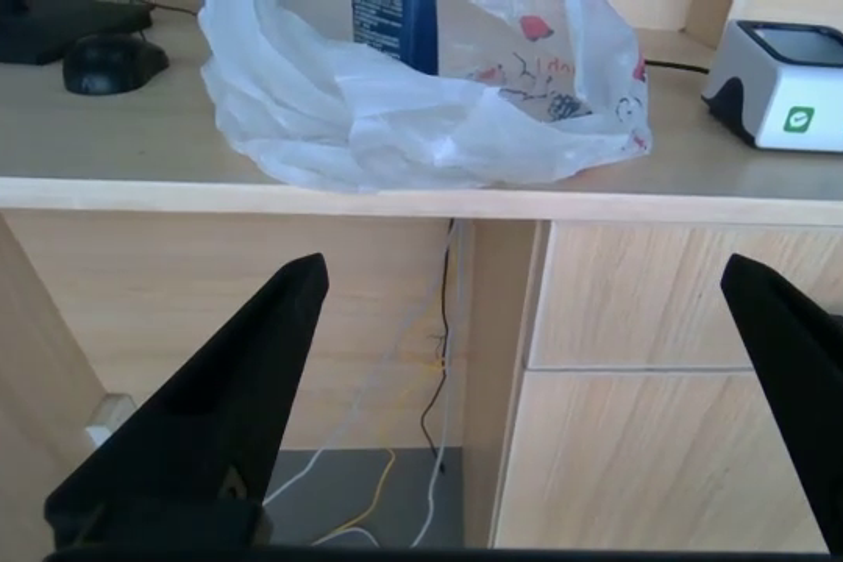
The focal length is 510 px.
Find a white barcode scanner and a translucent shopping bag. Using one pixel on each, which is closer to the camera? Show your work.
White barcode scanner: pixel (801, 86), depth ≈ 33.7 cm
Translucent shopping bag: pixel (430, 94), depth ≈ 20.0 cm
Compare the depths: 20.0 < 33.7
Closer to the camera: translucent shopping bag
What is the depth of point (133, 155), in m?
0.301
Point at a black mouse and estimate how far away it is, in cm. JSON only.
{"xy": [106, 58], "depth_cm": 38.0}
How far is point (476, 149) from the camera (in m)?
0.223
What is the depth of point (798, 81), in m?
0.336
